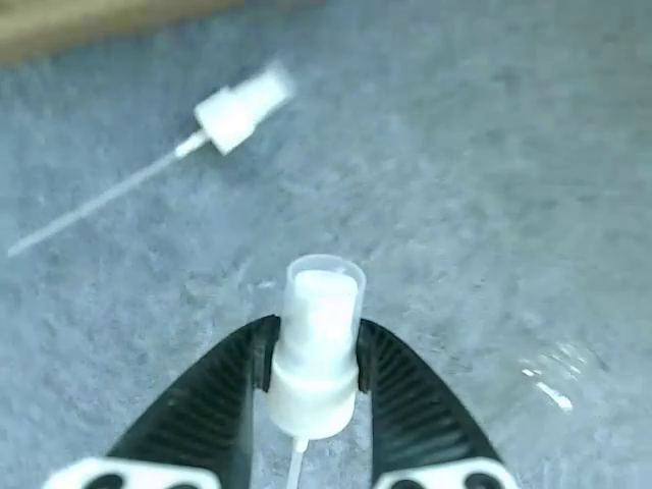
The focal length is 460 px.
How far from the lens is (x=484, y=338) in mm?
250

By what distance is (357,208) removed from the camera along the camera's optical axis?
0.23 meters

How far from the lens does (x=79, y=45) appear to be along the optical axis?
206 millimetres

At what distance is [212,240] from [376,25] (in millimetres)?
129

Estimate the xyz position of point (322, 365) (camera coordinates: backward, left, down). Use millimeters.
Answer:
(-110, 4, 29)

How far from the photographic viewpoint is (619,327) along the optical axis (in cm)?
25.3

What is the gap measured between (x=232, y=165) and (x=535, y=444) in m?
0.23

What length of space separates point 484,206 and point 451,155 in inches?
1.24

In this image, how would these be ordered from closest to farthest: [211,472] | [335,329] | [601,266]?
[211,472], [335,329], [601,266]

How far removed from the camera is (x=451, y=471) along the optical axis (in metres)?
0.07

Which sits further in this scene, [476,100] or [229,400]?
[476,100]

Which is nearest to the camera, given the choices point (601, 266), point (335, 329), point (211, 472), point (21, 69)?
point (211, 472)

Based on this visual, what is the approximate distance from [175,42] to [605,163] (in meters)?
0.22

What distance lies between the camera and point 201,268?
0.762 feet

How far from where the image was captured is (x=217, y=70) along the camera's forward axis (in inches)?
8.37

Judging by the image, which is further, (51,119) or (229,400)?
(51,119)

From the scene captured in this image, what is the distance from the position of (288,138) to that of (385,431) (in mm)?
164

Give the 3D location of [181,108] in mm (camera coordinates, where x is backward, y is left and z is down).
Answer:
(-216, 73, -64)

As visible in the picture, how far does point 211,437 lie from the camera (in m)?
0.08

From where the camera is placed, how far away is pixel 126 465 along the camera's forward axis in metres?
0.07

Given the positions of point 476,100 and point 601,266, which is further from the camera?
point 601,266

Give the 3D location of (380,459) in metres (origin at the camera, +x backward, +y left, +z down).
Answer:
(-0.079, -0.007, 0.037)

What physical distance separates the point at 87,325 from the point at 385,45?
20.2 cm
